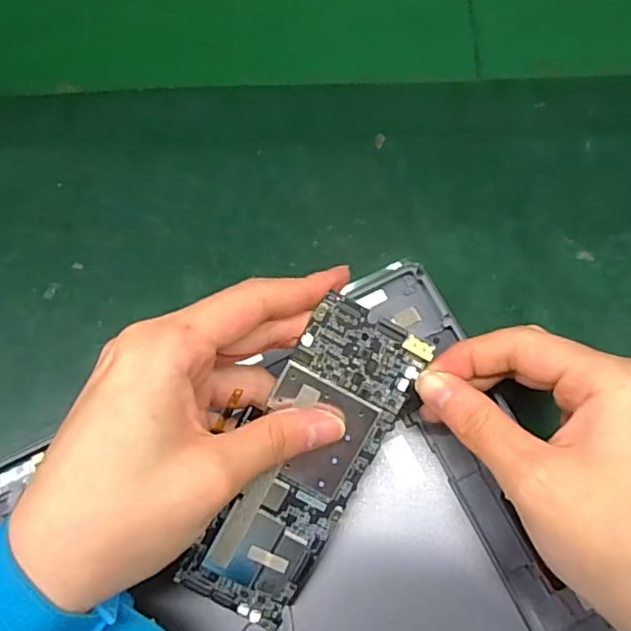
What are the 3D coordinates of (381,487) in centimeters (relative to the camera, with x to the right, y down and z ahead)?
(2.7, 7.1, 24.0)

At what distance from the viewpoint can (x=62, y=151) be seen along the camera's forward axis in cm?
33.3

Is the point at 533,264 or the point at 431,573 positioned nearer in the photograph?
the point at 431,573

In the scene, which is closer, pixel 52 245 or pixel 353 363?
pixel 353 363

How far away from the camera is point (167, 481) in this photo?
170mm

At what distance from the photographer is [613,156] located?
12.34 inches

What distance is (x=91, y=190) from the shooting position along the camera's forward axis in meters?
0.32

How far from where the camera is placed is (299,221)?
0.31 meters

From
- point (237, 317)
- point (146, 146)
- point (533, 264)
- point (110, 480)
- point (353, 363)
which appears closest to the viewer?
point (110, 480)

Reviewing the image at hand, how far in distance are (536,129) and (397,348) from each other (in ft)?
0.60

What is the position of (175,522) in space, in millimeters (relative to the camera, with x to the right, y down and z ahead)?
(-41, 60, 171)

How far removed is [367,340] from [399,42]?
258 mm

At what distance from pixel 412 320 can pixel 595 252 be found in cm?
11.1

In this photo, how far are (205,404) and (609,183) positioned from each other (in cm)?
24.2

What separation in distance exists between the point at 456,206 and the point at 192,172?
14.6cm

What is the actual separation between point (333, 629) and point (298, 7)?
37.4cm

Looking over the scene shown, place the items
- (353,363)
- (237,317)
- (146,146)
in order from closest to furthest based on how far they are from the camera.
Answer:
(237,317), (353,363), (146,146)

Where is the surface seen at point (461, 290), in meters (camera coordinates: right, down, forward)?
(0.074, -0.013, 0.293)

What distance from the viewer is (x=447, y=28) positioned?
368 millimetres

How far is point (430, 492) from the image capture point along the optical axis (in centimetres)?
23.7

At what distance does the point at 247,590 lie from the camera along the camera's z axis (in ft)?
0.72

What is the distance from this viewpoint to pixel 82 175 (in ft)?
1.08

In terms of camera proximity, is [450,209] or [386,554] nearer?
[386,554]
